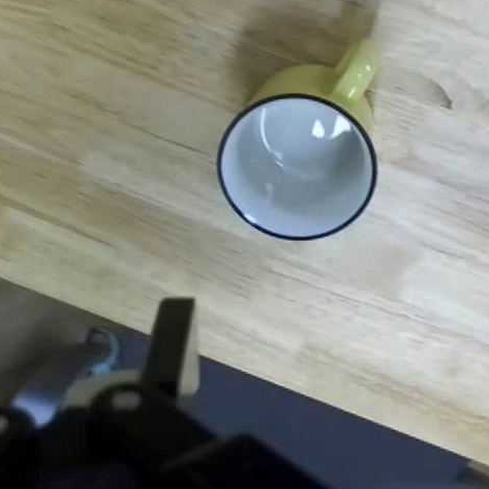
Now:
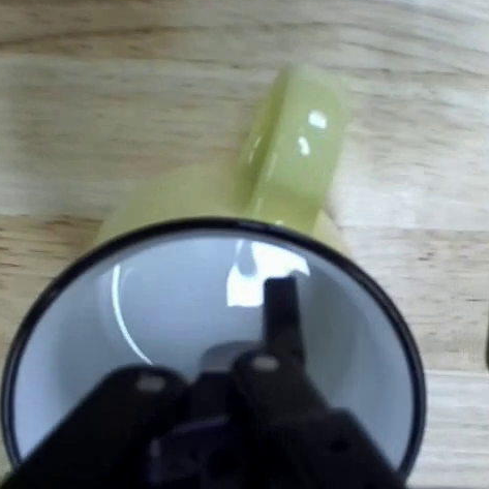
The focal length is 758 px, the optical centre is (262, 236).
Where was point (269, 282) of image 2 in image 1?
moved
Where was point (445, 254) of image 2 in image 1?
out of view
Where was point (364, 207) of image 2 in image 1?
out of view
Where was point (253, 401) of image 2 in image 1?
on the gripper
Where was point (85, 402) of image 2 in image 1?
on the gripper
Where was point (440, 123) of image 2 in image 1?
out of view
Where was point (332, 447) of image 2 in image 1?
on the gripper
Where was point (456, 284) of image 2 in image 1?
out of view
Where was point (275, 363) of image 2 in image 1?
on the gripper
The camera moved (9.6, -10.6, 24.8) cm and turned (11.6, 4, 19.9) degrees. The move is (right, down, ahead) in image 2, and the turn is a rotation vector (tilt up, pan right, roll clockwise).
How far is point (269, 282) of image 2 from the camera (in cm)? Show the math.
Same point in image 1: it moved, so can't triangulate
Depth by eye ≈ 16.1 cm
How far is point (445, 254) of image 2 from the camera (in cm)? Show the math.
Same point in image 1: out of view, so can't triangulate
Depth by eye ≈ 25.5 cm
